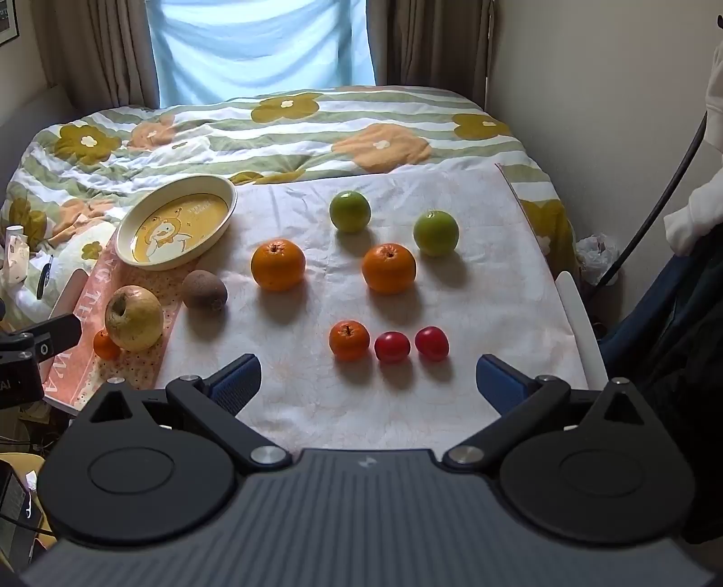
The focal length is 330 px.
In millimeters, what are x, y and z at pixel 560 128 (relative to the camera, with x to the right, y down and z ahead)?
(658, -504, 919)

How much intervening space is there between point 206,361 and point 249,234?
0.190m

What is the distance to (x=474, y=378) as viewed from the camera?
30.4 centimetres

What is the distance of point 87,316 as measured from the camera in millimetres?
338

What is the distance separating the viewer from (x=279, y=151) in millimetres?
948

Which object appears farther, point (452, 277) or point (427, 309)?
point (452, 277)

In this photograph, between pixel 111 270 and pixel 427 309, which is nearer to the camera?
pixel 427 309

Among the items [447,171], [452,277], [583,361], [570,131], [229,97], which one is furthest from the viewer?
[229,97]

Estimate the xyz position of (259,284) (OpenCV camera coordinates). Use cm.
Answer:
(-11.7, 0.7, 36.1)

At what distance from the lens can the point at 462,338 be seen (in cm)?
33.4

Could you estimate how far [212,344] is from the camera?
0.330 m

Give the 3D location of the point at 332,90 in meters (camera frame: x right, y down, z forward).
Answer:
(-0.136, -0.776, 1.242)

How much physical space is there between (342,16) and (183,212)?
4.639 ft

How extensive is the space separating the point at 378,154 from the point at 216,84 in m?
1.143

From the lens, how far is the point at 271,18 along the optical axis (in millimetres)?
1214

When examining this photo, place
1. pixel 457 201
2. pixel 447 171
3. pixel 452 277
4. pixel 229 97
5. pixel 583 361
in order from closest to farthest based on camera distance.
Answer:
pixel 583 361, pixel 452 277, pixel 457 201, pixel 447 171, pixel 229 97

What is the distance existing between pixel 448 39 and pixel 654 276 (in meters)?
1.316

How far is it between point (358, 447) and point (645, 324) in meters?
0.435

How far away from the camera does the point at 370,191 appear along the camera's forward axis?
49.8 cm

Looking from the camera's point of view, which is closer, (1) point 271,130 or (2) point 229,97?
(1) point 271,130

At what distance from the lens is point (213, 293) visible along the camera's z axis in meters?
0.339

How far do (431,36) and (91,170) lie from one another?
1.547 meters

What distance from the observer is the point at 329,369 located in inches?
12.38
